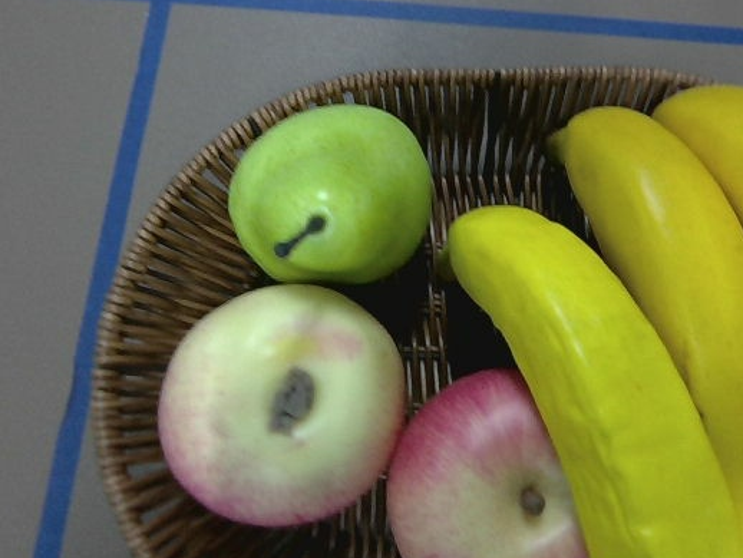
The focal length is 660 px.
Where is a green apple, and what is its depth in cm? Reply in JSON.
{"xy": [330, 190], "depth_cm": 20.5}
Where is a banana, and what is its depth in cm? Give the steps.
Location: (614, 402)
Edge pixels: (546, 423), (670, 359)
Size in the image = sqrt((670 - 546)^2 + (423 - 359)^2) = 140 px
Real size ≈ 3.9 cm
Distance from the camera = focal length * real size / size in the image = 660 * 3.9 / 140 = 18.4 cm
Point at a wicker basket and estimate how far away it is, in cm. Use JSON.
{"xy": [479, 122], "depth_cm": 28.9}
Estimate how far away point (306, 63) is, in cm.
32.0
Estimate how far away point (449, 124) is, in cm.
28.9
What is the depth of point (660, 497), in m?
0.167
